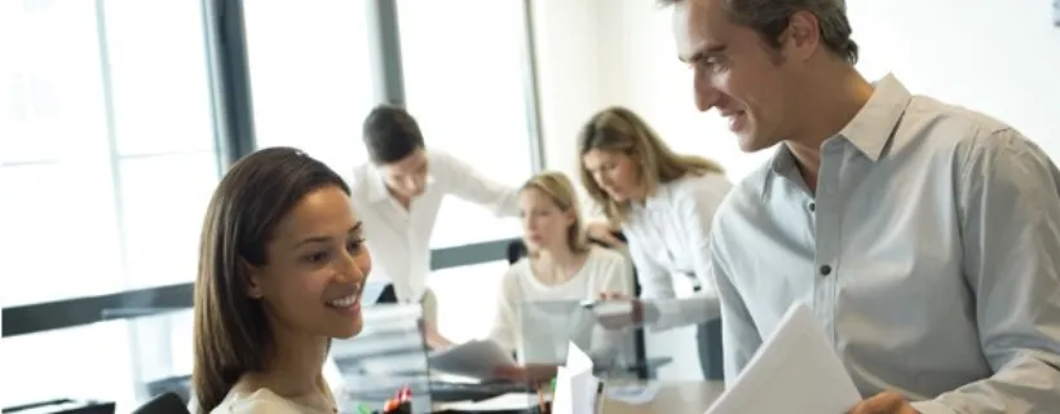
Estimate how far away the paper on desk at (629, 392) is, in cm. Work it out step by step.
Edge pixels: (604, 393), (659, 389)
Actual size ≈ 12.0 cm
Size in pixels = √((659 - 604)² + (393 - 389)²) = 55 px
Focal length ≈ 1300 px
Distance = focal length · actual size / size in pixels = 1300 · 12.0 / 55 = 283.6 cm
